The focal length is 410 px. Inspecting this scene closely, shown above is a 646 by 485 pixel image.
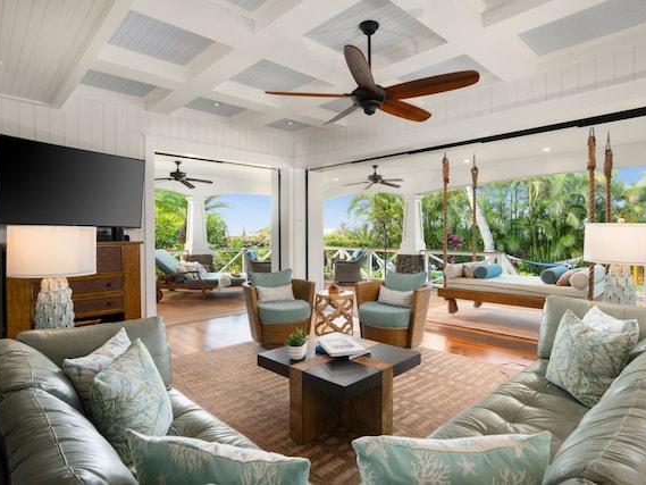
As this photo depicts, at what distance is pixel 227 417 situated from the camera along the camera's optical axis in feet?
8.90

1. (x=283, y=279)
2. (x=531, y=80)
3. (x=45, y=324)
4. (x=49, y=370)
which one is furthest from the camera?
(x=283, y=279)

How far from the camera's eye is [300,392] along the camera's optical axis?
7.79 feet

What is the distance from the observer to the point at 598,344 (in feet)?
6.36

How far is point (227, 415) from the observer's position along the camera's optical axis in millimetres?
2745

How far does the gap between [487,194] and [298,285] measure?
8.50 m

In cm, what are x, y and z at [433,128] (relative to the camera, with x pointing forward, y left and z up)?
(471, -128, 132)

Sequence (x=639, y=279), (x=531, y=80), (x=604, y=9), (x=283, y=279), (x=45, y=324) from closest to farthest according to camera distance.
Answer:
(x=45, y=324) < (x=604, y=9) < (x=531, y=80) < (x=283, y=279) < (x=639, y=279)

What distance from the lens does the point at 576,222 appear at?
9.78 m

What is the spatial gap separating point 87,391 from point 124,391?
0.21m

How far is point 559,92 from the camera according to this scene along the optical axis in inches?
146

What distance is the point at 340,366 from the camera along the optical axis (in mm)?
2485

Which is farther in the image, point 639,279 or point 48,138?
point 639,279

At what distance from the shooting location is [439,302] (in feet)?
22.7

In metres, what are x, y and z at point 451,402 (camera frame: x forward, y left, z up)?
(2.90, -0.92, -1.14)

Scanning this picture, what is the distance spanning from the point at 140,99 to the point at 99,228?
1589 millimetres

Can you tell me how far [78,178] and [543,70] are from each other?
15.1ft

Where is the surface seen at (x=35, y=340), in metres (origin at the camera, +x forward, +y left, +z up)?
(1.80, 1.25, -0.43)

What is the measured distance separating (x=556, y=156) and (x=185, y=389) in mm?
6775

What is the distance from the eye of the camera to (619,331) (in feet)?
6.57

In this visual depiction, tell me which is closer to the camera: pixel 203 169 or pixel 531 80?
pixel 531 80

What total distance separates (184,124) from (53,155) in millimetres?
1733

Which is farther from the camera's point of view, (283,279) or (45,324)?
(283,279)
